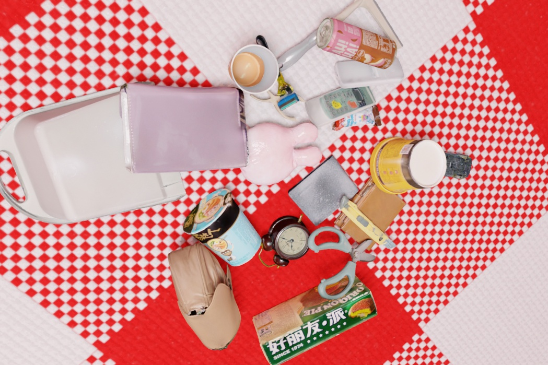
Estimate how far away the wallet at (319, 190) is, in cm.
97.9
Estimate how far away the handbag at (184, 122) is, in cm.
81.6
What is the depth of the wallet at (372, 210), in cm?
101.6
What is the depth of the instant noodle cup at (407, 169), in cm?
95.5
